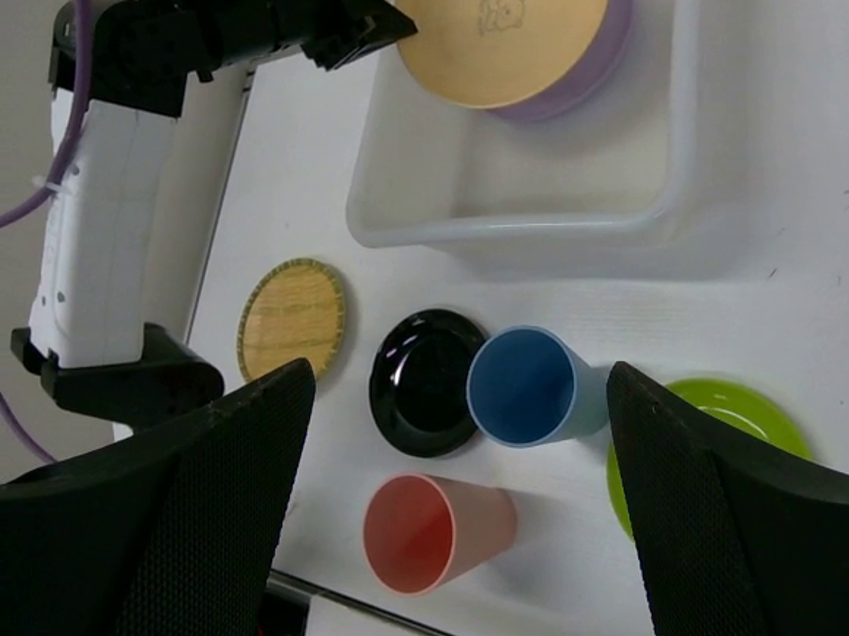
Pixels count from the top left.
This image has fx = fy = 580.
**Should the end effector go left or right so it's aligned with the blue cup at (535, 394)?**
right

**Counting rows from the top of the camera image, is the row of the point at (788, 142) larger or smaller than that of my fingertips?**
smaller

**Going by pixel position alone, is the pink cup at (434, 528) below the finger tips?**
yes

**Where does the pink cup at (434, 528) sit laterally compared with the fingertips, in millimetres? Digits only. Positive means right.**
-35

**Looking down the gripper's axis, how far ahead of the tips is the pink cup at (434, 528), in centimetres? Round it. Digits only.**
8

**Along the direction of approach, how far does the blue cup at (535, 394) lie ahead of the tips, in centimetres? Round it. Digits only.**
17

